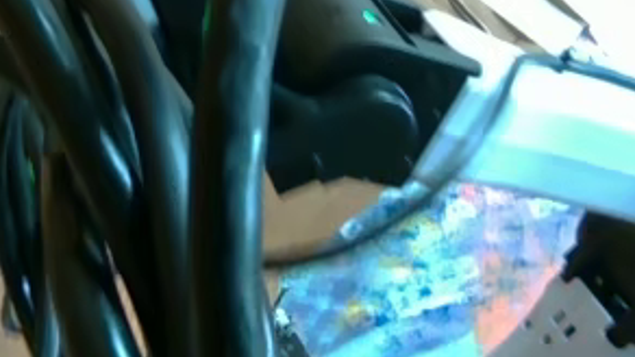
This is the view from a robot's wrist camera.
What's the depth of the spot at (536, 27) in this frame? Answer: 0.944 m
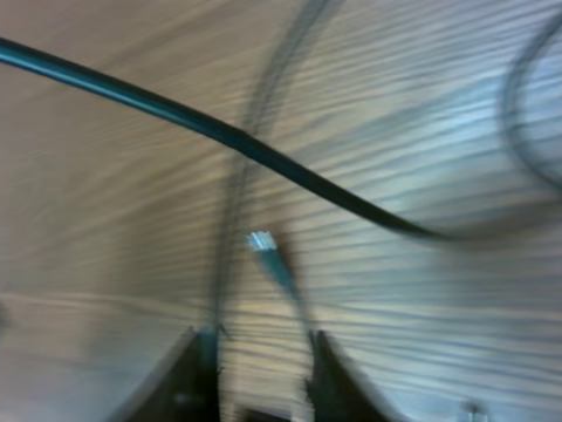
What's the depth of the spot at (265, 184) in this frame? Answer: 0.264 m
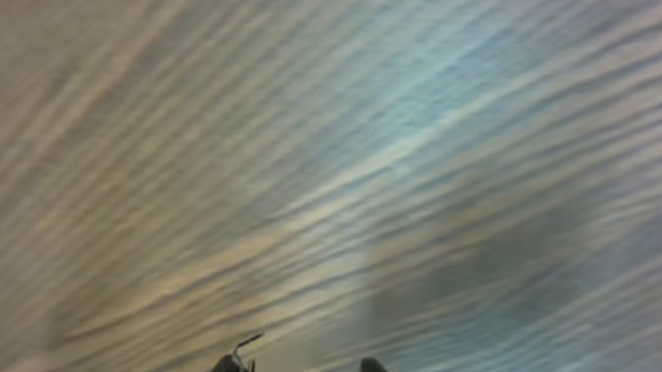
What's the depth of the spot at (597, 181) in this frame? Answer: 0.182 m
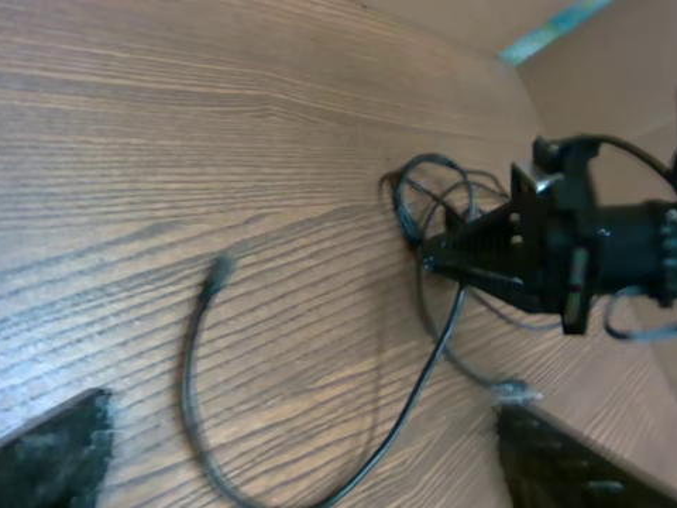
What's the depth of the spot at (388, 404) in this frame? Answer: 0.330 m
